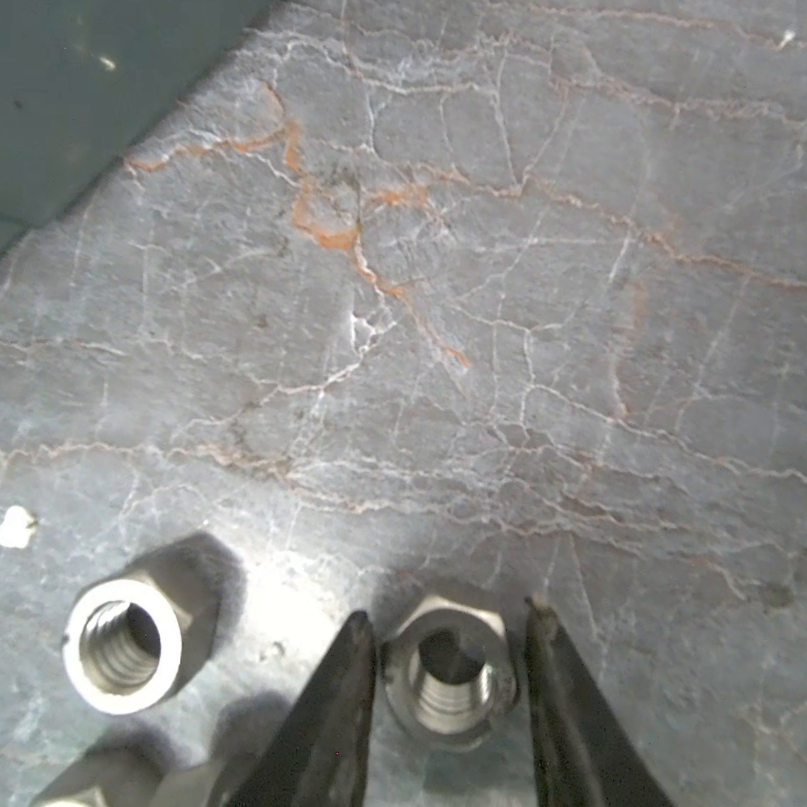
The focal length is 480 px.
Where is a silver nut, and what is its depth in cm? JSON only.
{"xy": [168, 599], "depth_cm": 9.3}
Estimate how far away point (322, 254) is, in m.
0.105
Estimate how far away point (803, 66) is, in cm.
10.1
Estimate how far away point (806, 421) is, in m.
0.097
